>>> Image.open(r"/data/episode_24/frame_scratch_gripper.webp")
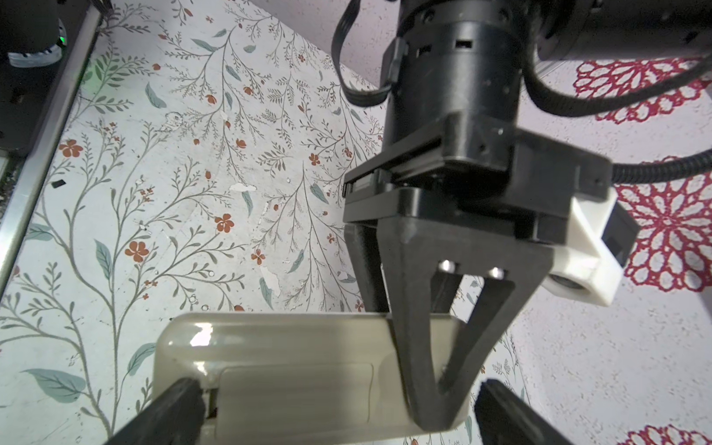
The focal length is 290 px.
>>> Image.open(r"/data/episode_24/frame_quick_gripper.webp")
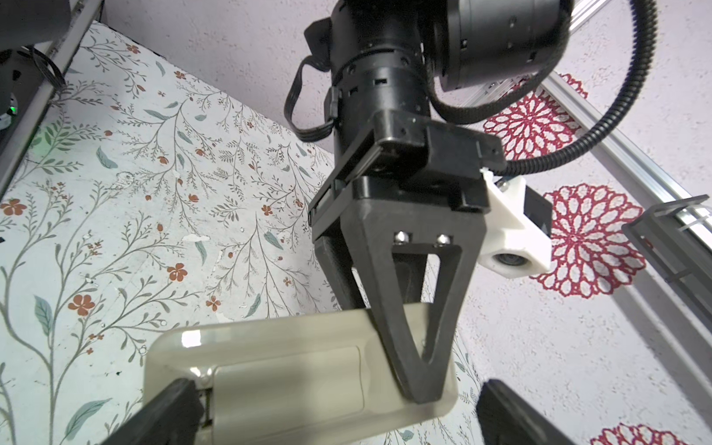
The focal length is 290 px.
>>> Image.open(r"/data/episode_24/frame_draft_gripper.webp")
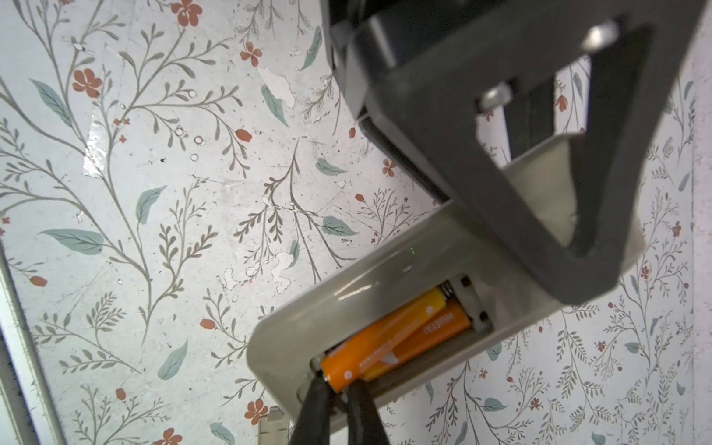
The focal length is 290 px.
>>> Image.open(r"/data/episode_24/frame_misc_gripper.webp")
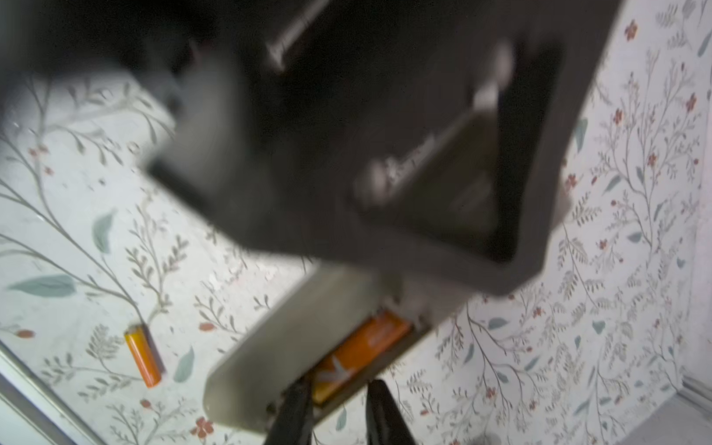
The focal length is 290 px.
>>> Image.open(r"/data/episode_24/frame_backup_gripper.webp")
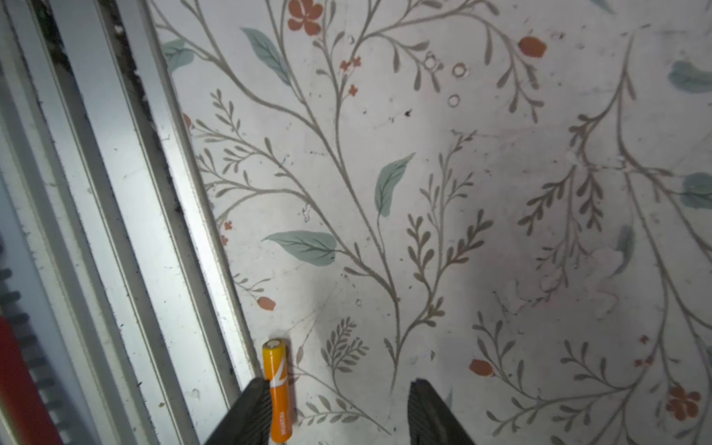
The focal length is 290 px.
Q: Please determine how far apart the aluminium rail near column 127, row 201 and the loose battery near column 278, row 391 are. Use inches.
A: 4.3
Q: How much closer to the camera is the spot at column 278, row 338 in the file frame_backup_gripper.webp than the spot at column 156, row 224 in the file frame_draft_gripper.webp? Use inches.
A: 2.2
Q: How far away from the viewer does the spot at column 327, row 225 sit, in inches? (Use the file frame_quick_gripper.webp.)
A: 6.0
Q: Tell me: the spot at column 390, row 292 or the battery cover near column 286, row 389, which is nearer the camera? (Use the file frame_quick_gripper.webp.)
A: battery cover near column 286, row 389
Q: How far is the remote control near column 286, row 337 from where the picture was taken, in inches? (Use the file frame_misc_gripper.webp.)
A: 3.3
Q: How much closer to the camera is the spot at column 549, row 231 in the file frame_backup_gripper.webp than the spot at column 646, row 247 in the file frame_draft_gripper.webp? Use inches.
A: 10.0
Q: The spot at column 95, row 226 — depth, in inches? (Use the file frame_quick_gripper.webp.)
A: 10.0
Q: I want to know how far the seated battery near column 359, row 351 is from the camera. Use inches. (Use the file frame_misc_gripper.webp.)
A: 3.7
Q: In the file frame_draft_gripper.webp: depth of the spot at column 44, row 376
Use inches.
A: 7.0
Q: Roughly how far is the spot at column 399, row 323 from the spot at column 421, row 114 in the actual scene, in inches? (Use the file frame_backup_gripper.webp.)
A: 3.5
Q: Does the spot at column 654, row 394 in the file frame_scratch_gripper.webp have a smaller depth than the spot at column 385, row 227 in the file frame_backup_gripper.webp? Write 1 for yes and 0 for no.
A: 0
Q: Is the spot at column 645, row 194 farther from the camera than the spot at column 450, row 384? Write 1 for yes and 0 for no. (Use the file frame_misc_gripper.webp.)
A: 1
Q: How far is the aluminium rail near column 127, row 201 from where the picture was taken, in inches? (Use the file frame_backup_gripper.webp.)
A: 5.3
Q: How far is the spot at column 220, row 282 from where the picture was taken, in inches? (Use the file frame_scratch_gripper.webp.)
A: 10.4
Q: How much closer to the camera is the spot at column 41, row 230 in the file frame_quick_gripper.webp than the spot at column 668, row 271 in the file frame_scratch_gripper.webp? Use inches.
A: 11.0
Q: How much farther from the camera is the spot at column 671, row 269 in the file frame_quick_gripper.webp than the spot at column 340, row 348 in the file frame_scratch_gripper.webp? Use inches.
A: 12.7
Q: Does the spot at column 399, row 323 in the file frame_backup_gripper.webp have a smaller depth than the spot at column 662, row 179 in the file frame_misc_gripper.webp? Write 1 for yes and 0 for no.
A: 1
